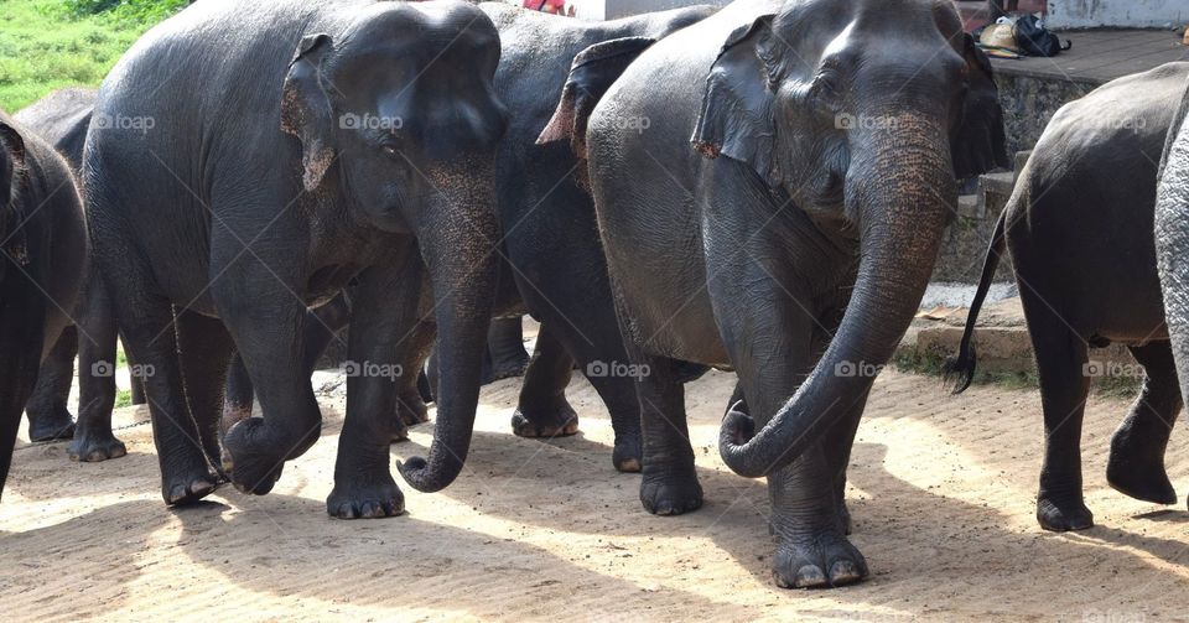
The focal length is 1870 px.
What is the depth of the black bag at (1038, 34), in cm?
1193.0
